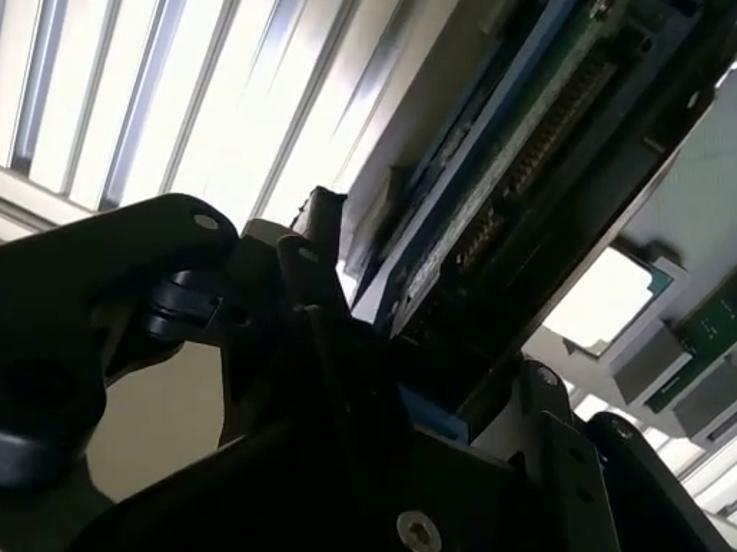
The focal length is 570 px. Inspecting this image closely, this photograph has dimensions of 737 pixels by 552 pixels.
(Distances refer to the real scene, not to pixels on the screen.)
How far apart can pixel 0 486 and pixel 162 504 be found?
18mm

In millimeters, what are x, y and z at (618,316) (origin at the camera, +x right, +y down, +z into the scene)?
(104, 17, 233)

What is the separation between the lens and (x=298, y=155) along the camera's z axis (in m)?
0.233

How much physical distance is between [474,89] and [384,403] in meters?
0.152

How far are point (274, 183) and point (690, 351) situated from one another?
18.7cm

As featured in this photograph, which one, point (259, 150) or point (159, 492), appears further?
point (259, 150)

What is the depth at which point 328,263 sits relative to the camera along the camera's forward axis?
0.121 meters

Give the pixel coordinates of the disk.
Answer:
[553,129]

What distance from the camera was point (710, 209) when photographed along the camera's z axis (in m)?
0.218

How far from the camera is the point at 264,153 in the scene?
23.4cm

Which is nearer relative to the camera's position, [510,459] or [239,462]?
[239,462]

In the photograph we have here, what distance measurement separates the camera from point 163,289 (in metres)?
0.100

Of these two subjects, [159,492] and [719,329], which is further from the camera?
[719,329]

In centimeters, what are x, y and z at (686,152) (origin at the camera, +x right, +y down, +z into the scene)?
(12.0, -4.7, 21.0)

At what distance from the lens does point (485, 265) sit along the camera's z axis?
118mm

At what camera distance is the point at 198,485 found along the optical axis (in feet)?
0.224

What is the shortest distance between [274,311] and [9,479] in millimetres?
53

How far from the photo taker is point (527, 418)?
4.13 inches
